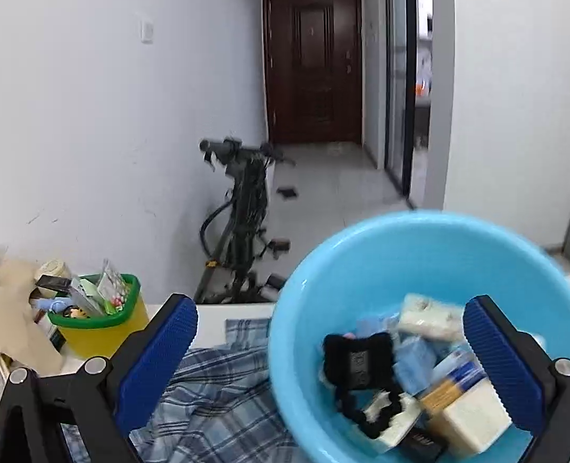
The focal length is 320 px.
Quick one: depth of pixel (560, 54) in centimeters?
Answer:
98.8cm
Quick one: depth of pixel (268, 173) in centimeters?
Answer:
268.9cm
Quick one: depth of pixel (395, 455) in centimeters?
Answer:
24.3cm
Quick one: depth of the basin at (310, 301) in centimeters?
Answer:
28.8cm
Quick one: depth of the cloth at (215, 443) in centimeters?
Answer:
28.8cm
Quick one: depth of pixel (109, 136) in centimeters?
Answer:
86.8cm
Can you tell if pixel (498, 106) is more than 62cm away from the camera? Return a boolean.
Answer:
true
